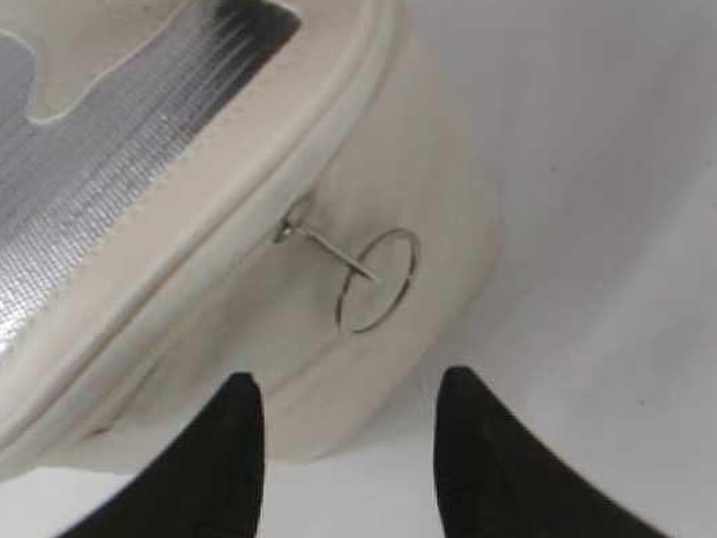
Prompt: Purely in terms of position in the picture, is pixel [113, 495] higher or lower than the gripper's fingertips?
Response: lower

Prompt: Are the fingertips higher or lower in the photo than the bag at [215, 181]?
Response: lower

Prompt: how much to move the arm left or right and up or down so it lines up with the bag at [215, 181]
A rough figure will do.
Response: left 2 cm; up 4 cm

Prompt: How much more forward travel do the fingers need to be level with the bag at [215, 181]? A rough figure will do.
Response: 2 cm

